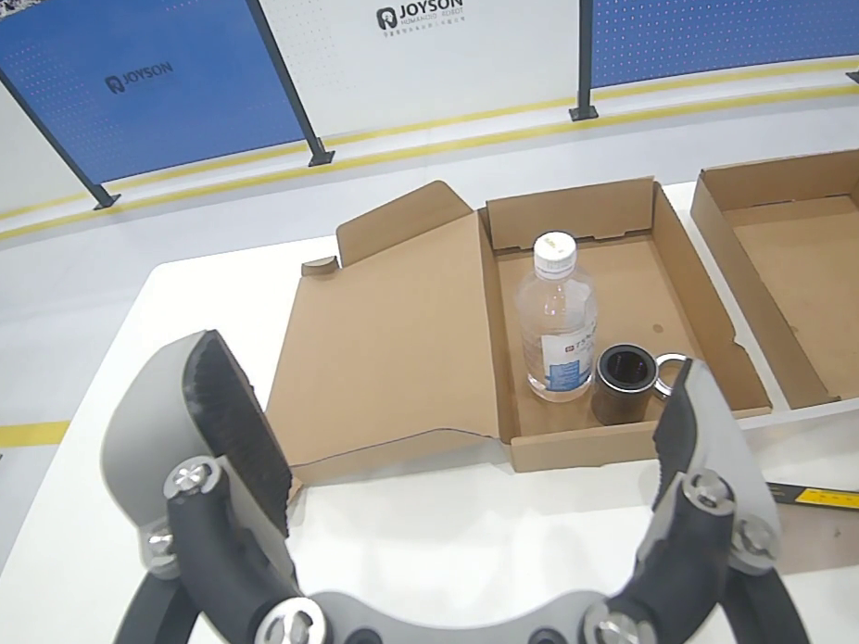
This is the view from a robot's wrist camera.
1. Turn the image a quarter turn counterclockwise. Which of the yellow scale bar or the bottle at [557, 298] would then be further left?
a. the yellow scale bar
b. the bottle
b. the bottle
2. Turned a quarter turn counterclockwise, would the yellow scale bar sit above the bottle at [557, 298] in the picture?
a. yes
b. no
a. yes
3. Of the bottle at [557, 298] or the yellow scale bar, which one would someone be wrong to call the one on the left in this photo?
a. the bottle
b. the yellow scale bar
b. the yellow scale bar
